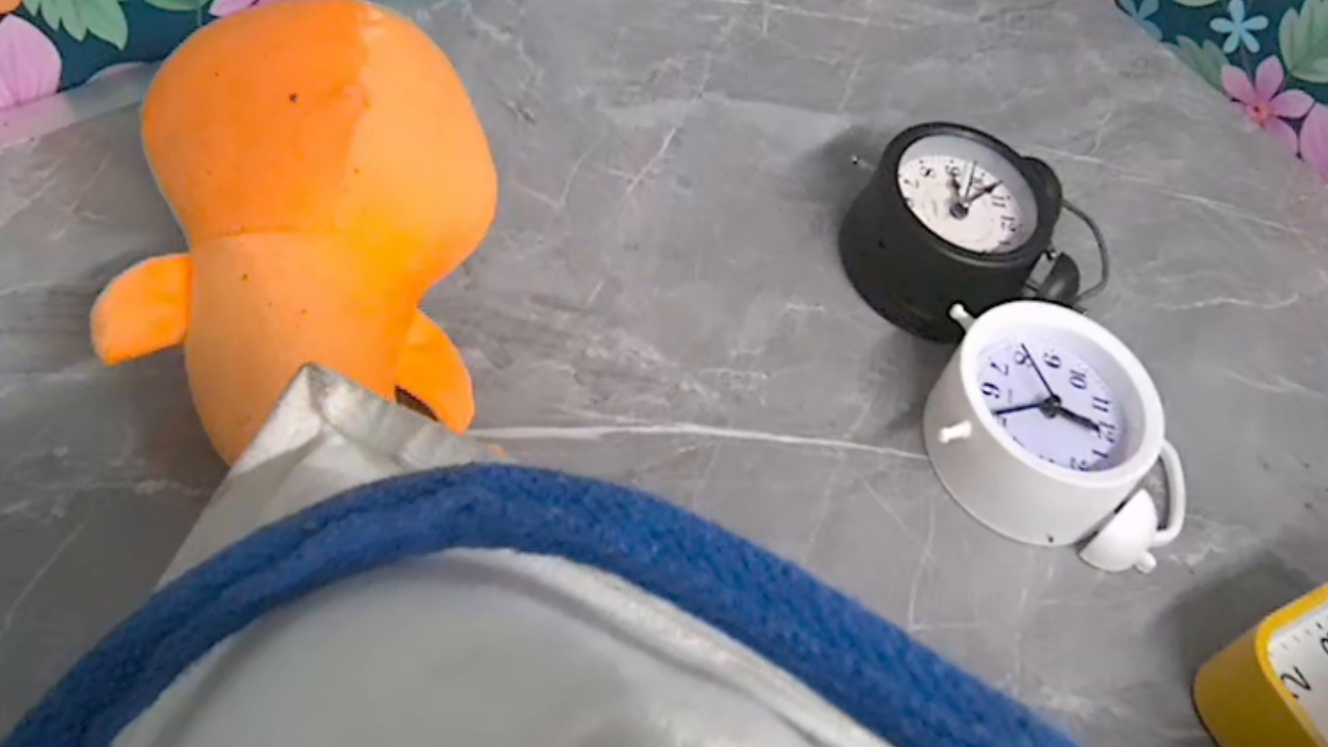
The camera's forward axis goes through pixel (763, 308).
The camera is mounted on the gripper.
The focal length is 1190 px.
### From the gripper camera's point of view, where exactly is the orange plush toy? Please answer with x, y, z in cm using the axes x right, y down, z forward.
(-13.6, -6.0, 40.4)

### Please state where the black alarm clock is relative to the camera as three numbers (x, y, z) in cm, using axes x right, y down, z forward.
(10.0, -4.5, 50.3)

